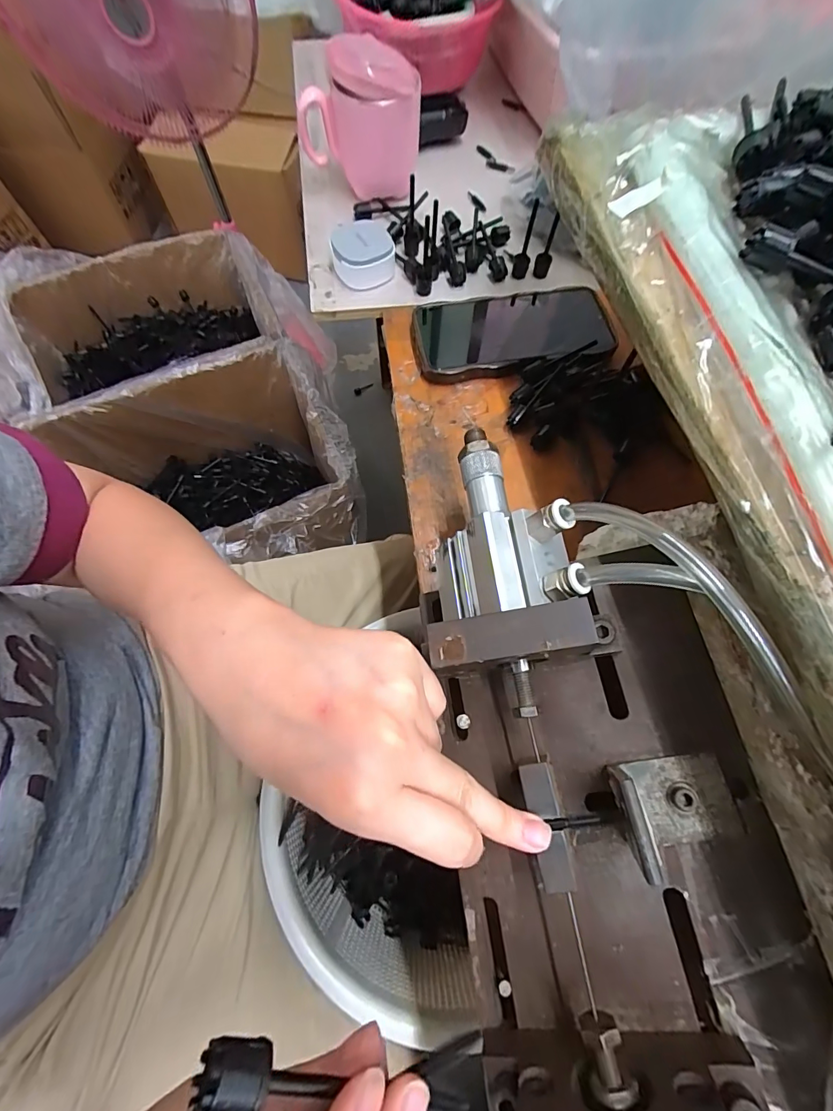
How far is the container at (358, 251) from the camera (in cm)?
39.4
